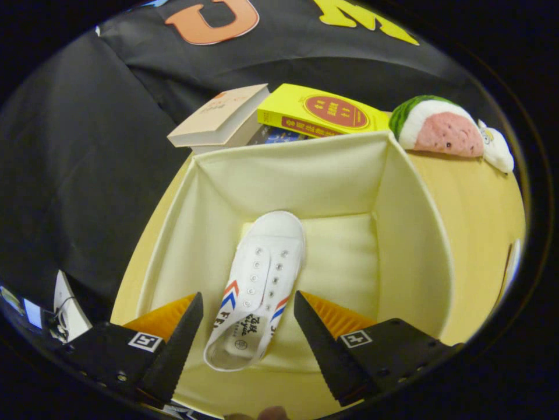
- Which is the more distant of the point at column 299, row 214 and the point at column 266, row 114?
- The point at column 266, row 114.
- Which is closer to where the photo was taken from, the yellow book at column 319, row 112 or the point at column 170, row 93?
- The yellow book at column 319, row 112 is closer.
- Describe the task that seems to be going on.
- The gripper seems to be either placing a white shoe in a fabric bin or about to pick it up from there.
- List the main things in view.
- White sneaker, cream bin, books, watermelon plush, white plush-like item, colorful letters, gripper fingers
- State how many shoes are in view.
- There is one shoe in view.
